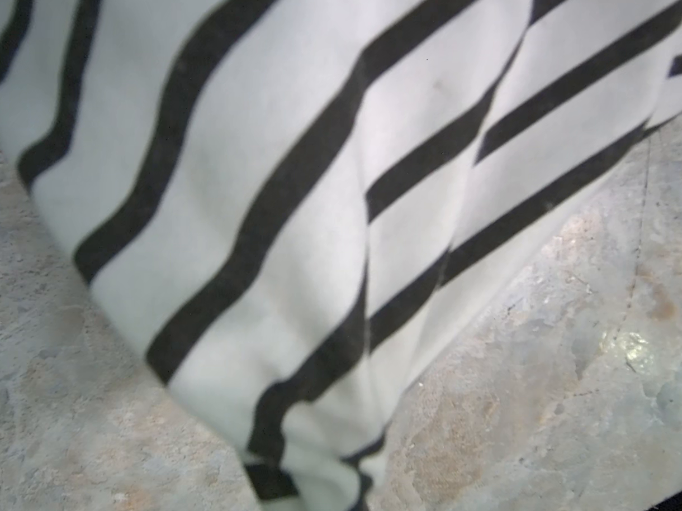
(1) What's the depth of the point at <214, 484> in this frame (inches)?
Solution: I'd estimate 6.3 inches.
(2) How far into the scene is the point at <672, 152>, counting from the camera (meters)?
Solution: The depth is 0.151 meters.
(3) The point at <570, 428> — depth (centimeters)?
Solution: The depth is 17.6 centimeters.
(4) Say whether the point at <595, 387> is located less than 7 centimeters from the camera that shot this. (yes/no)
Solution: no
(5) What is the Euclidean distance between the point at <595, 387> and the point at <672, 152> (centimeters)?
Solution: The distance is about 9.6 centimeters.
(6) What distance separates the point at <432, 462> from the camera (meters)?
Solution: That's 0.170 meters.
